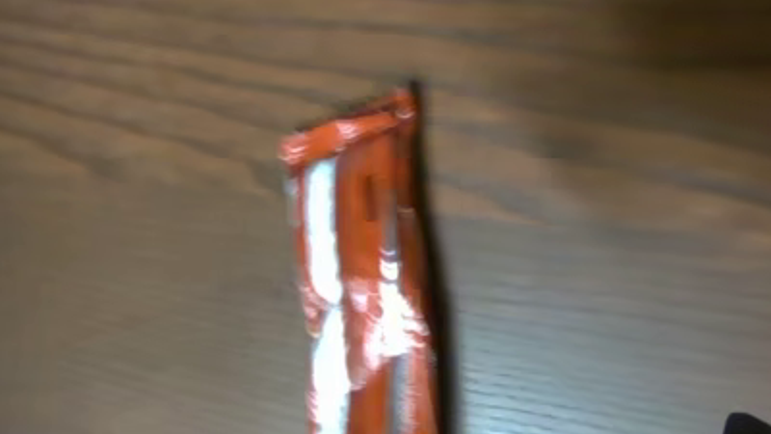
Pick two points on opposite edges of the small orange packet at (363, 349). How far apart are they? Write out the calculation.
Actual size ~ 3.9 cm
Opposite edges: (312, 353), (432, 345)
Apparent size = sqrt((432 - 312)**2 + (353 - 345)**2) = 120 px
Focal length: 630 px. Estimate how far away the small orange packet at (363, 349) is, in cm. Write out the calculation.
Depth = focal length * actual size / apparent size = 630 * 3.9 / 120 = 20.5 cm
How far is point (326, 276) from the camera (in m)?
0.201
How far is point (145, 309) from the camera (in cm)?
25.6
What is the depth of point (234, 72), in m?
0.236
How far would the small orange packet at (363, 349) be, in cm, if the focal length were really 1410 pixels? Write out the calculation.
Depth = focal length * actual size / apparent size = 1410 * 3.9 / 120 = 45.8 cm
